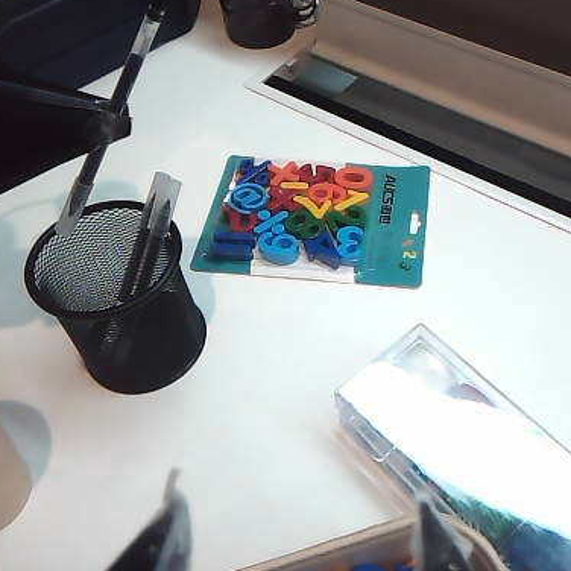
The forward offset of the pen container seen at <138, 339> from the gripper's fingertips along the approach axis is 26.6 cm.
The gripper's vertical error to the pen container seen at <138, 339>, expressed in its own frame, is 19.1 cm down.
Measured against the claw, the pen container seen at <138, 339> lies left.
